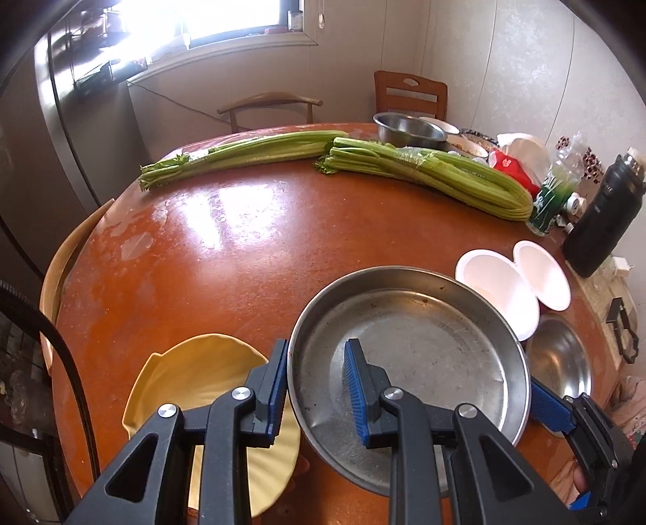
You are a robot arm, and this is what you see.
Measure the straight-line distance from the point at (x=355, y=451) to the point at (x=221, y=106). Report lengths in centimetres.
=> 133.0 cm
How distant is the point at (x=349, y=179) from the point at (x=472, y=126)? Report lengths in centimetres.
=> 99.4 cm
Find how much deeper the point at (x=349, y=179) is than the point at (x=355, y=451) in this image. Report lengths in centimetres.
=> 29.2 cm
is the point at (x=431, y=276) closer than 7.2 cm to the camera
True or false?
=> False
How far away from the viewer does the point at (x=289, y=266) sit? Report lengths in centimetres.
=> 27.7 cm
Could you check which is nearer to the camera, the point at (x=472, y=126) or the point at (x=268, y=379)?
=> The point at (x=268, y=379)
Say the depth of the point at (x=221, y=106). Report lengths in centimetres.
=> 90.7 cm
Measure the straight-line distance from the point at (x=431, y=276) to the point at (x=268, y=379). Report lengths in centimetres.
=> 11.8 cm
